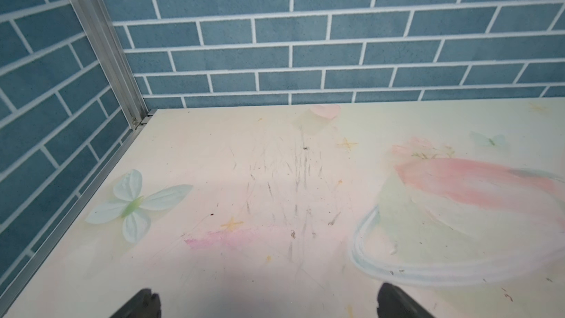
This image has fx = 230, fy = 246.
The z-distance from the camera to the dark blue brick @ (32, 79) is 283 millimeters.
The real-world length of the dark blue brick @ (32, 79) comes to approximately 102 millimeters.
